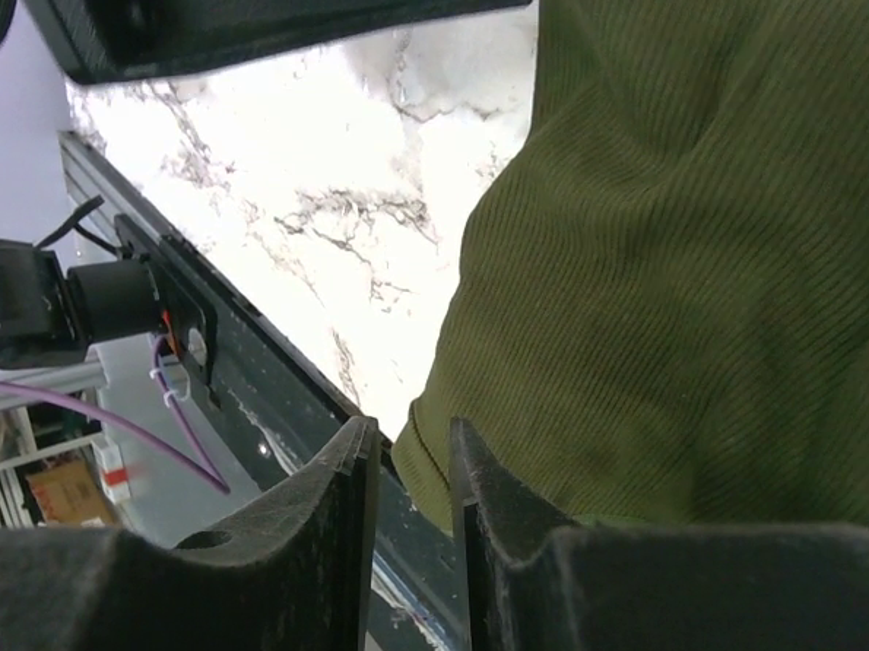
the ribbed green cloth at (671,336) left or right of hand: right
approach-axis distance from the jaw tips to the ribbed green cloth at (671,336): 15 millimetres
